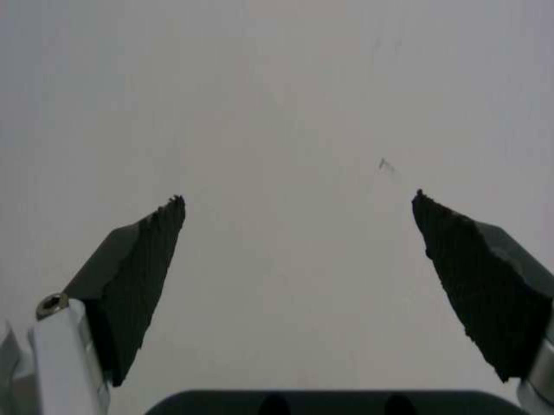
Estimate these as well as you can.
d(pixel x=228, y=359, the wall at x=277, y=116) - 25.1 cm
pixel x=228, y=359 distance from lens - 38.2 cm
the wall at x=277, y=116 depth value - 35.5 cm
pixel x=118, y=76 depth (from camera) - 36.5 cm
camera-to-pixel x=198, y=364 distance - 38.6 cm
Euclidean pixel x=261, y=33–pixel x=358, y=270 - 25.3 cm
